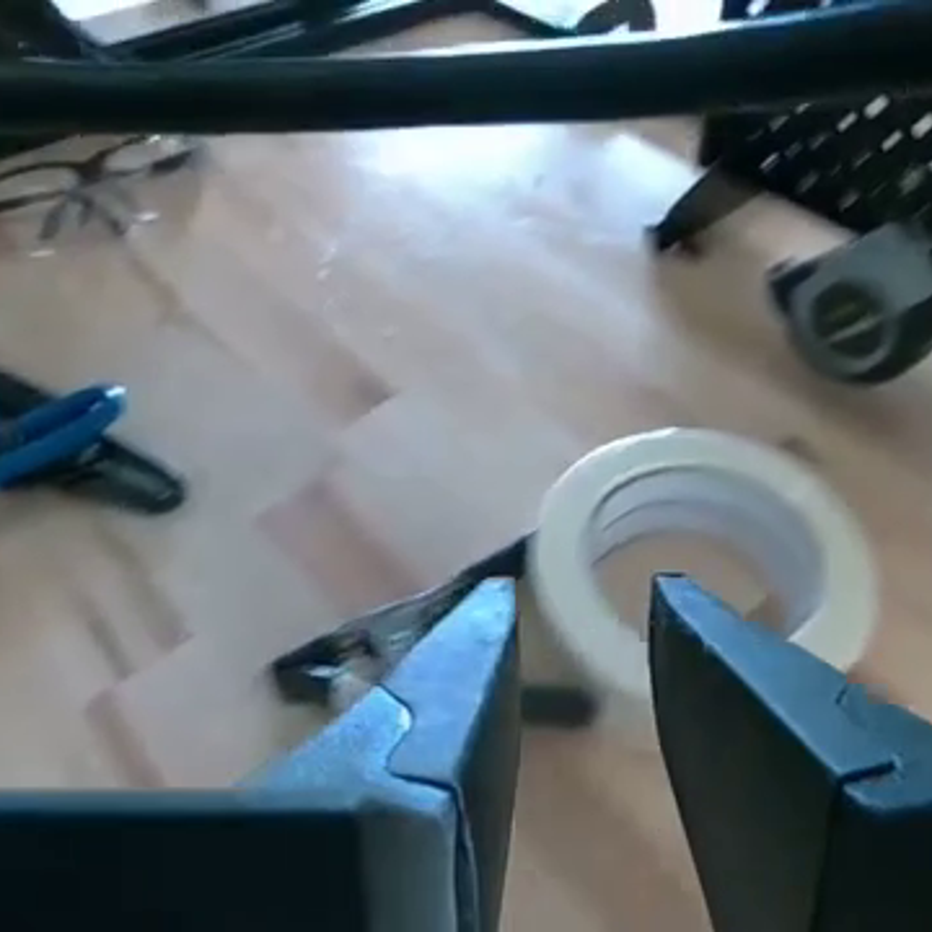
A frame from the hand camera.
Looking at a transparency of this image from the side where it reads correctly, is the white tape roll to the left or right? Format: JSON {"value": "right"}
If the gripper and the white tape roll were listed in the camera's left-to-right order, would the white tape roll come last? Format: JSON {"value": "yes"}
